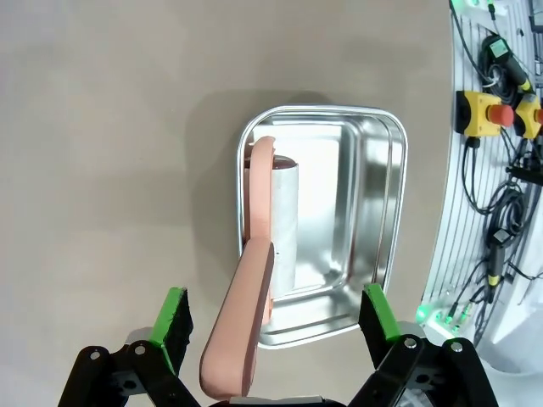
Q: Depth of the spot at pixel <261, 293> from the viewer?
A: 14.1 cm
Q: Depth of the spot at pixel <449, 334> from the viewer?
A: 54.0 cm
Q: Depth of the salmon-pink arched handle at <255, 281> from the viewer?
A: 14.6 cm
